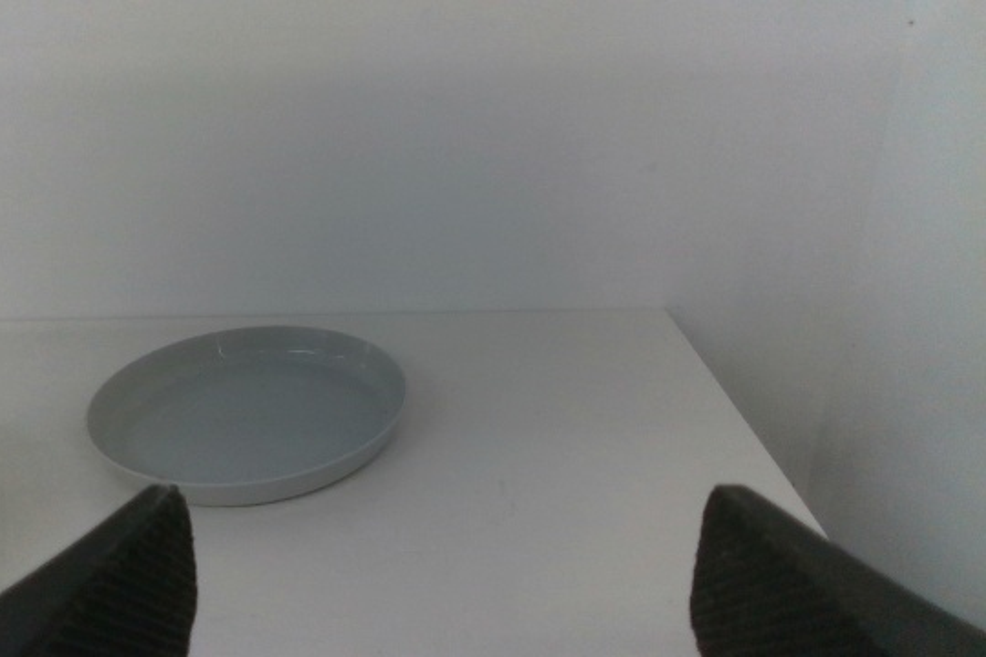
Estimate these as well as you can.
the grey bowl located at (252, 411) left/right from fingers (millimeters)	left: 98
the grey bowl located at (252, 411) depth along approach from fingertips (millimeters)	362
